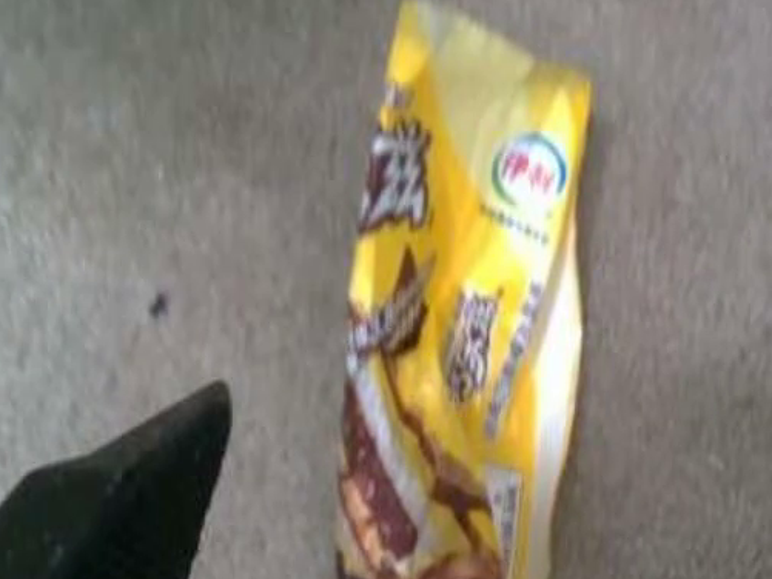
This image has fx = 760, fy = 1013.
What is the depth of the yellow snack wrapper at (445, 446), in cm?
22.5
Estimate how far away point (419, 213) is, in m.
0.210
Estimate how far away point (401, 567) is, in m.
0.194
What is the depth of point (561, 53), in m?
0.248
